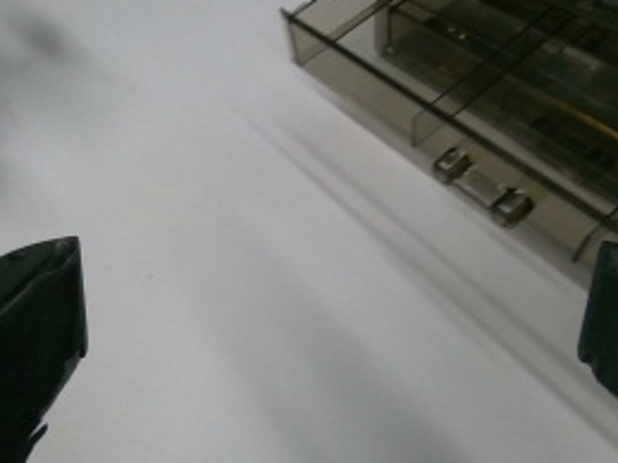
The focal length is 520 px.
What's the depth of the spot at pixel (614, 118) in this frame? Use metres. 0.204
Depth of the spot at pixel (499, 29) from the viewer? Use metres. 0.221
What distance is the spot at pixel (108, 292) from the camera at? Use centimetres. 23.3
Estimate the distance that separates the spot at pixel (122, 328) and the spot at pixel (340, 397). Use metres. 0.098
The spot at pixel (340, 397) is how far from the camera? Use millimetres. 196
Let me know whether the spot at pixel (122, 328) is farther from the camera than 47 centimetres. no
